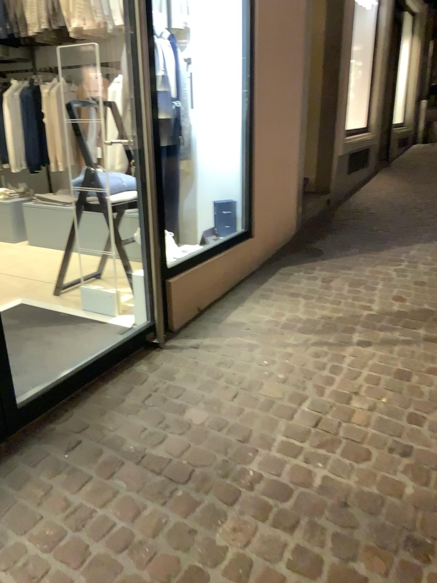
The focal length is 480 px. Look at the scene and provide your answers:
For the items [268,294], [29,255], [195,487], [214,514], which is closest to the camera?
[214,514]

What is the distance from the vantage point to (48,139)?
4477 mm

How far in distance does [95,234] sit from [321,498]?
371 centimetres

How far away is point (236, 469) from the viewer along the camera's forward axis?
5.76ft

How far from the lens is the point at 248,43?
3223mm

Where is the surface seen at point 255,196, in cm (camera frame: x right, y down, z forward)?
(28, -66, 358)

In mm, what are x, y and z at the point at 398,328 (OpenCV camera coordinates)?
(1039, 246, 2770)

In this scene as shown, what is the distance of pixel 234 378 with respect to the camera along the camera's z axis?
2318mm

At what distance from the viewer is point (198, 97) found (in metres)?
3.51

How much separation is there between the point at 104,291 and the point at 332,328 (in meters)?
1.50

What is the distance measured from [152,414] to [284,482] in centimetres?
63

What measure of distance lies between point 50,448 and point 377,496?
119 cm

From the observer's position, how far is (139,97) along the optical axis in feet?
7.56

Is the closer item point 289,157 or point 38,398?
point 38,398

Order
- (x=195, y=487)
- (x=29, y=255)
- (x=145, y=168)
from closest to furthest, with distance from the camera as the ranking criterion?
(x=195, y=487) < (x=145, y=168) < (x=29, y=255)

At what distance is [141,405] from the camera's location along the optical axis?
2.09 m

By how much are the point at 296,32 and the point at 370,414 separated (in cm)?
316

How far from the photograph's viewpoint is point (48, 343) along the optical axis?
268 centimetres

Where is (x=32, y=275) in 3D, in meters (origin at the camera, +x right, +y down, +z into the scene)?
(-1.53, -0.08, 3.96)

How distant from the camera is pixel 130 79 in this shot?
2.26 m

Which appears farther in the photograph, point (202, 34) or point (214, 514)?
point (202, 34)

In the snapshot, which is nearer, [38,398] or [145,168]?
[38,398]

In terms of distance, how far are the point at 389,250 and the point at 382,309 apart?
1196mm
